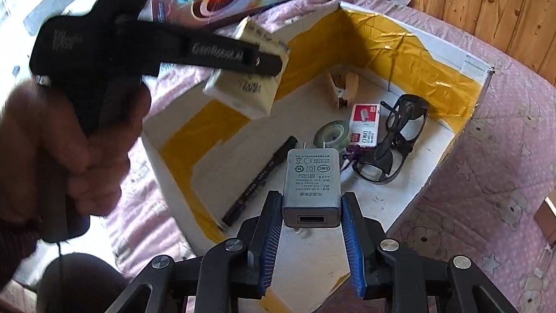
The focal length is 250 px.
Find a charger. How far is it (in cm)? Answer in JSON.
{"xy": [313, 180], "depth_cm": 12.3}
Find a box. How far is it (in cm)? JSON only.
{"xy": [466, 72], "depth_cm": 22.8}
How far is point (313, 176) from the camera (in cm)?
12.5
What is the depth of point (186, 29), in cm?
9.2
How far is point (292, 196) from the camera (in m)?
0.118
